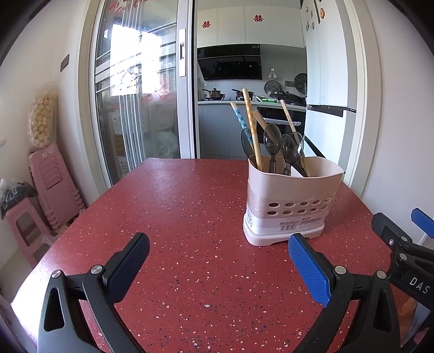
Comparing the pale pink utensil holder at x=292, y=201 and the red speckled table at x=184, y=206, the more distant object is the red speckled table.
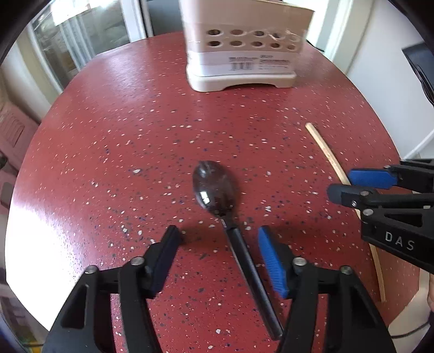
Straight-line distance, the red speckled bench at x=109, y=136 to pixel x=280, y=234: 21.2 cm.
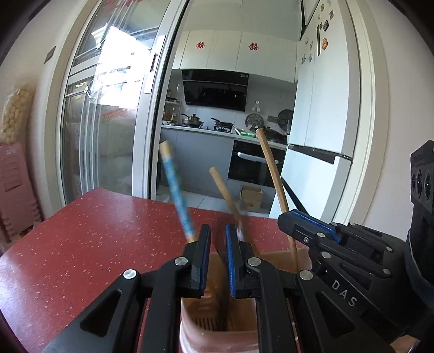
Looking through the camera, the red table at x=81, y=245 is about 23.7 cm away.
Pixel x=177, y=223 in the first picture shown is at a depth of 31.3 cm.
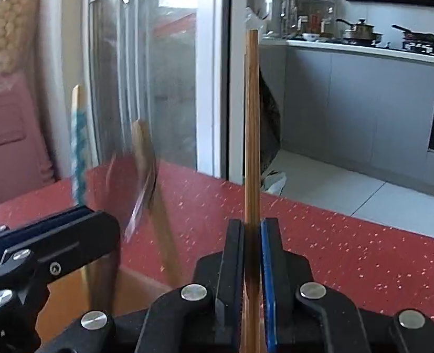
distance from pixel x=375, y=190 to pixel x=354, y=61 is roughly 75.6 cm
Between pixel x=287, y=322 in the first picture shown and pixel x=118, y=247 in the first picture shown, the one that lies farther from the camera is pixel x=118, y=247 in the first picture shown.
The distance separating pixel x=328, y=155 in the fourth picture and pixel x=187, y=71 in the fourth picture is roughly 151.8 cm.
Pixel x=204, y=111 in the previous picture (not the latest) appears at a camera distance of 220.9 cm.
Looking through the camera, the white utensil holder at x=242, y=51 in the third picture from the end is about 14.3 cm away.
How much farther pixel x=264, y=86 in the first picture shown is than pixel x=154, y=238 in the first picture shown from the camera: 173.1 cm.
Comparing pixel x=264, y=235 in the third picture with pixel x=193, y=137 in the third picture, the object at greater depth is pixel x=193, y=137 in the third picture.
